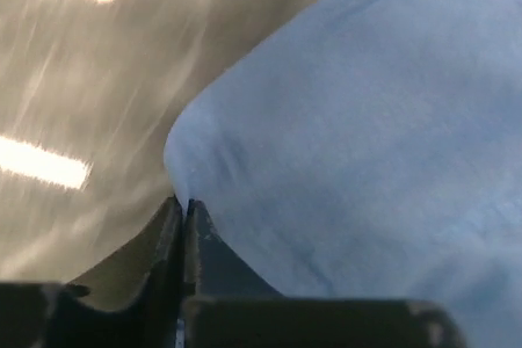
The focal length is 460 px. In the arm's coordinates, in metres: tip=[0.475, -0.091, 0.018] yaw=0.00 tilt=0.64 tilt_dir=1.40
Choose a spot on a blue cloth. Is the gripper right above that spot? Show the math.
Blue cloth: pixel (384, 152)
Going straight down, the gripper lands at: (185, 207)
Error right in the image ≈ 0.066 m
Error up in the image ≈ 0.018 m
Image right, in the arm's axes = (cos(yaw), sin(yaw)) = (cos(0.00), sin(0.00)) = (1.000, 0.000)
Image up, in the arm's axes = (-sin(yaw), cos(yaw)) = (0.000, 1.000)
Move = error right × image right + error up × image up = 0.066 × (1.000, 0.000) + 0.018 × (0.000, 1.000) = (0.066, 0.018) m
New position = tip + move = (0.475, -0.091) + (0.066, 0.018) = (0.541, -0.073) m
Distance to move = √(0.066² + 0.018²) = 0.068 m
Lined up (within 0.02 m)? 0.068 ≥ 0.02, so no
